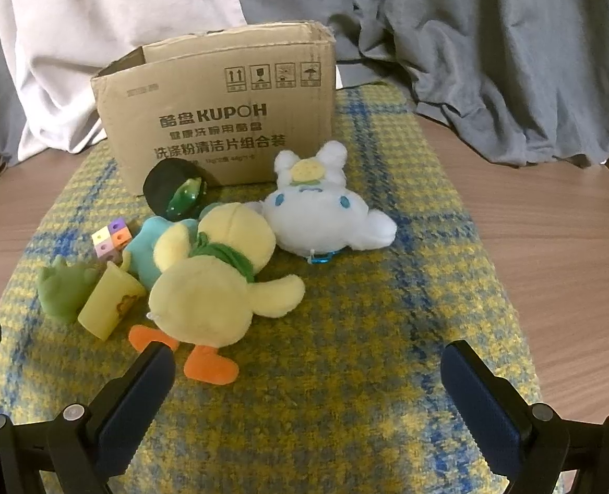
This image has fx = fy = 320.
- Where along the depth axis is the spot at pixel (313, 138), counting from the camera, in centimeters?
= 30.1
- How far is the spot at pixel (76, 186) from me, looking through this camera, in centimeters?
= 37.5
- Please identify which of the spot at pixel (146, 15) and the spot at pixel (421, 402) is nearest the camera.
= spot at pixel (421, 402)
- How far back from the lens is the spot at pixel (217, 413), in centimeters?
= 18.7
- Distance of the spot at pixel (70, 350) from the lens, in centimeters?
= 21.2
- what's the real distance the spot at pixel (313, 138) to the spot at pixel (179, 2)
(in centimeters)
= 35.0
- How distant is the spot at pixel (76, 186) from the spot at pixel (146, 15), in centimeters?
= 29.6
